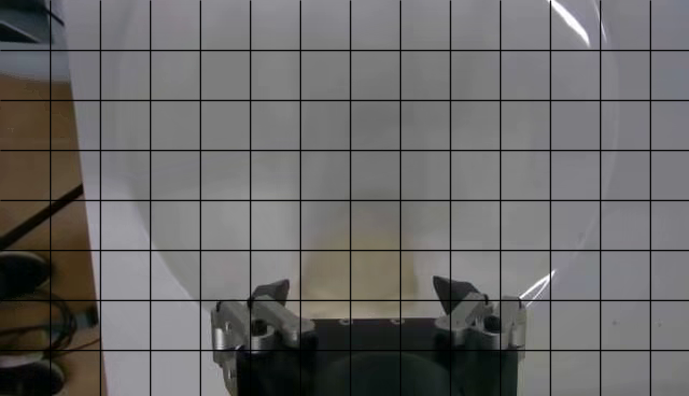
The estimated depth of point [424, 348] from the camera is 149 millimeters.
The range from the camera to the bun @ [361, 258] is 252 millimeters.
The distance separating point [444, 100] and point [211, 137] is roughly 154 millimeters.
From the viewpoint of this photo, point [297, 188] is 239 millimeters away.
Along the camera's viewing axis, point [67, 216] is 930 millimeters out.
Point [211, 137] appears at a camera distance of 223 millimeters.
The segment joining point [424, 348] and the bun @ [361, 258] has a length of 108 millimeters.
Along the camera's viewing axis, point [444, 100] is 238 millimeters out.
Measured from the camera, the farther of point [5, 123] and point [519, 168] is point [5, 123].
